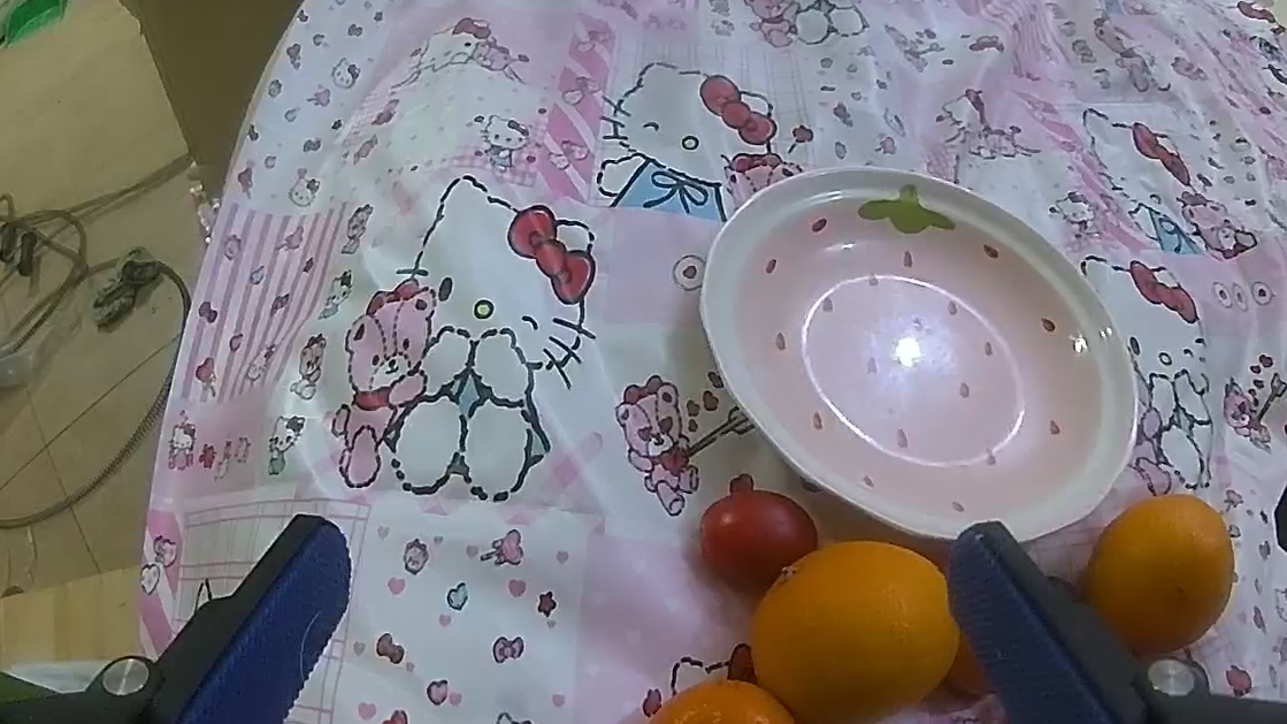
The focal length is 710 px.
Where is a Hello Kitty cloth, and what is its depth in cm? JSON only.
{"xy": [599, 22], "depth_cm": 41.7}
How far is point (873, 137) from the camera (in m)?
0.376
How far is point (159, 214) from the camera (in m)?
0.985
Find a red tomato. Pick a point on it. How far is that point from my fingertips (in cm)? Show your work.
Where the fingertips would meet: pixel (644, 507), depth ~ 13.1 cm
Red tomato: pixel (753, 531), depth ~ 22.0 cm
Forward = object depth - fingertip depth = 22.0 - 13.1 = 8.9 cm
Right of the fingertips ~ 3.5 cm
Down from the fingertips ~ 3.2 cm
Straight-line distance = sqrt(forward**2 + right**2 + down**2) = sqrt(8.9**2 + 3.5**2 + 3.2**2) = 10.1 cm
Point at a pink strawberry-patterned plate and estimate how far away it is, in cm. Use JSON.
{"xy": [919, 355], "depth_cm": 29.9}
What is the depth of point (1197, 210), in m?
0.371
